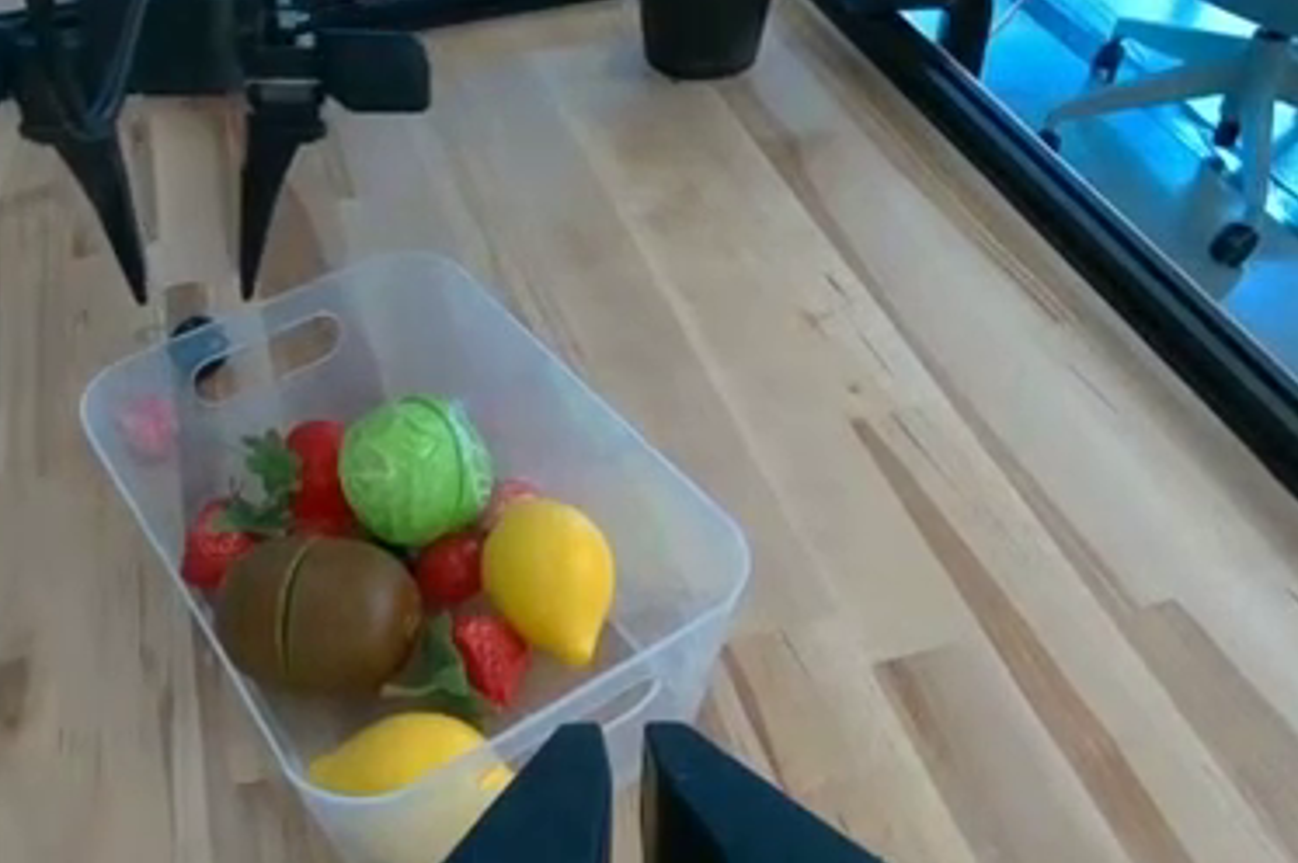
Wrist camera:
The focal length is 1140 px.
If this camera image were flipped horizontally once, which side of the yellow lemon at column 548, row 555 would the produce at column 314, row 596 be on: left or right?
right
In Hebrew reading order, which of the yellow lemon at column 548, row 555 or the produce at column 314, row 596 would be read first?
the yellow lemon
